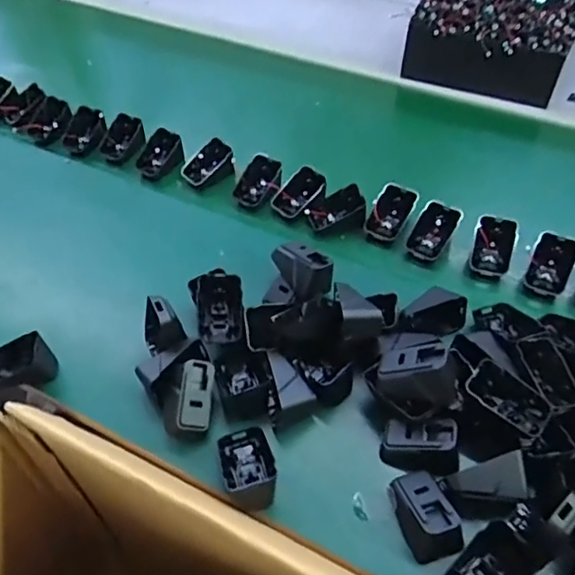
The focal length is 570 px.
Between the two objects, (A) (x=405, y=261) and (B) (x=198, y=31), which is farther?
(B) (x=198, y=31)

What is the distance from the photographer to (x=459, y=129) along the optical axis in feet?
3.104

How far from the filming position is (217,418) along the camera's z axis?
0.521m

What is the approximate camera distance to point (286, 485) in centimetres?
50.0

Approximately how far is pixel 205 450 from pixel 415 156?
70.8 centimetres

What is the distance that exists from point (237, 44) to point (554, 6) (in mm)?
558

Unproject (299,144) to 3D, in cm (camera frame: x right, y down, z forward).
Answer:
(2.3, -29.1, 116.9)

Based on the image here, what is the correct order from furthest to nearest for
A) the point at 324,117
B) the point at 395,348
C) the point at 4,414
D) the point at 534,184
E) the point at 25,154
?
the point at 324,117 > the point at 534,184 > the point at 25,154 > the point at 395,348 > the point at 4,414

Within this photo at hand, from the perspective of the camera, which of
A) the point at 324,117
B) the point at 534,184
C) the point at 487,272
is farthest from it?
the point at 324,117

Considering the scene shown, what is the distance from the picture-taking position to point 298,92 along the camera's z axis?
1110 millimetres

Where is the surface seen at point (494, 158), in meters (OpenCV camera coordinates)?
(0.343, -0.213, 0.954)

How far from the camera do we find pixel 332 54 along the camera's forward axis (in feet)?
3.353

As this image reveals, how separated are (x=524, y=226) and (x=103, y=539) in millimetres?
856

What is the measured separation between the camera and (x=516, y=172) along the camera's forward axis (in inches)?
38.01

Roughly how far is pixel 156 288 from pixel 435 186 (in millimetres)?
573

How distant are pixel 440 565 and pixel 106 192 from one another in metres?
0.611

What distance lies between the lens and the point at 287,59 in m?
1.087

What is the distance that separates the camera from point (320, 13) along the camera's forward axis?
1.015 m

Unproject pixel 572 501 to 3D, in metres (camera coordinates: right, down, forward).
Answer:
(0.208, 0.157, 0.413)

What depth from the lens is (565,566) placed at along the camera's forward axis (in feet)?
1.432

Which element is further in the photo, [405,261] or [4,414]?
[405,261]

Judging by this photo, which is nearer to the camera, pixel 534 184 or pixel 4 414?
pixel 4 414

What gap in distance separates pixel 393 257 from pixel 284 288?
0.502ft
